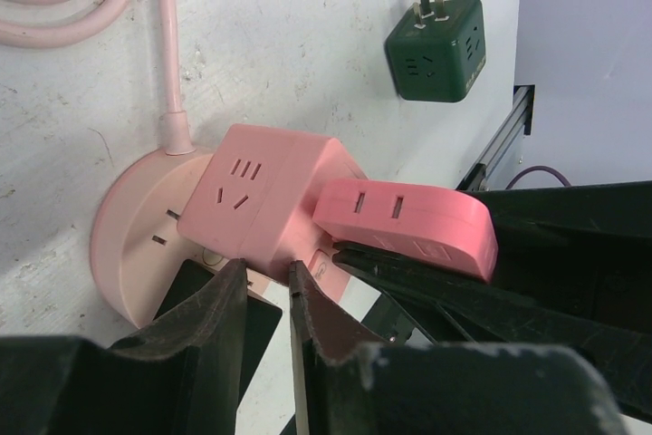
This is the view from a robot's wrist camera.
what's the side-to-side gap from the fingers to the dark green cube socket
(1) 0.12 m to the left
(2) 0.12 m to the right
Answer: 2
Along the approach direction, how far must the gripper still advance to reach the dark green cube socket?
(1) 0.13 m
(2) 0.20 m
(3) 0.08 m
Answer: 2
